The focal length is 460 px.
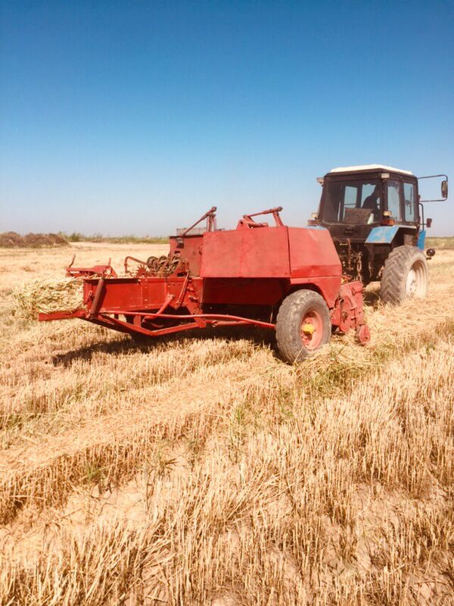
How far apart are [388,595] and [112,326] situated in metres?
3.40

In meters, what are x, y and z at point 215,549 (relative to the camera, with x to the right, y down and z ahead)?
(-0.05, 1.07, 2.00)

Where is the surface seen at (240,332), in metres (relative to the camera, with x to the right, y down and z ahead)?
(0.18, 0.40, 6.30)

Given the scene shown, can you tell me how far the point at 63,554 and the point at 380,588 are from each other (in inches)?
51.3

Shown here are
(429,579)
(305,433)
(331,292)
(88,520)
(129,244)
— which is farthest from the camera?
(129,244)

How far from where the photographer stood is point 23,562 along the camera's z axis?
1957 mm

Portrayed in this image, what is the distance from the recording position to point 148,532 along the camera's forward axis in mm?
2088

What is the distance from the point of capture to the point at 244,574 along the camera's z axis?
1.91 metres

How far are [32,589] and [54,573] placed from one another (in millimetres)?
99

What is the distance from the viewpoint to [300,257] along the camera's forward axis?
4715 mm

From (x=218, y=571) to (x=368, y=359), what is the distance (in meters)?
3.27

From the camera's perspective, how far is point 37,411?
3566 mm

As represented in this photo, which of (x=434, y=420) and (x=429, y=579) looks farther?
(x=434, y=420)

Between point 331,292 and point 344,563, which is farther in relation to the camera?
point 331,292

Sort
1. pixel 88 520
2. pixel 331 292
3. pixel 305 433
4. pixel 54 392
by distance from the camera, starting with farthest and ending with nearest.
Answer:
pixel 331 292
pixel 54 392
pixel 305 433
pixel 88 520

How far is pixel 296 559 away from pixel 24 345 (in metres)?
4.61

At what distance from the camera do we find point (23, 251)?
20609 millimetres

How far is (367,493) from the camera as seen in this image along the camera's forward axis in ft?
8.34

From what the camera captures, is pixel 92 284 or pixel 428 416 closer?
pixel 428 416

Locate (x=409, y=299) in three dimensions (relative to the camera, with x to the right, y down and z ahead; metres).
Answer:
(3.08, -0.06, 7.79)

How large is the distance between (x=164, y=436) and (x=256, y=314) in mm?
2780

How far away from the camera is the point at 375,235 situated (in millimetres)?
7242

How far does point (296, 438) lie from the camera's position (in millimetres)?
2988
